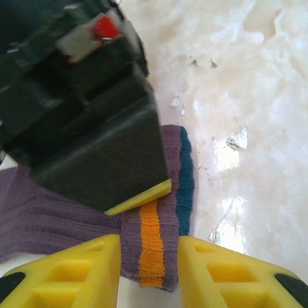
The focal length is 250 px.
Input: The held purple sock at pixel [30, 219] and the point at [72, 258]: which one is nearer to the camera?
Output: The point at [72, 258].
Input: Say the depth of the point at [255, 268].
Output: Approx. 6.7 cm.
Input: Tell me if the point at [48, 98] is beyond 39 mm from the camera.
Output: Yes.
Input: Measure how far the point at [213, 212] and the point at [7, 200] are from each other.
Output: Approx. 15.5 cm.
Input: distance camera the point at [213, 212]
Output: Approx. 14.9 cm.
